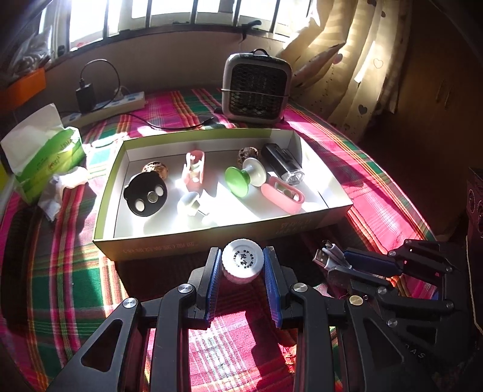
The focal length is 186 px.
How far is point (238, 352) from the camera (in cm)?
10.5
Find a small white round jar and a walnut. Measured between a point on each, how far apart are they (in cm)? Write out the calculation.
Small white round jar: at (242, 264), depth ~ 10.8 cm
Walnut: at (155, 169), depth ~ 17.7 cm
Difference in the image plane ~ 11.6 cm
Depth difference = 17.7 - 10.8 = 6.9 cm
Straight-line distance = sqrt(difference in the image plane**2 + depth difference**2) = sqrt(11.6**2 + 6.9**2) = 13.5 cm
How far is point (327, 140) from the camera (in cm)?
33.7
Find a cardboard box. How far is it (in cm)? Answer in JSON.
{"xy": [193, 241], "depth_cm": 13.5}
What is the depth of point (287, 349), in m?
0.108
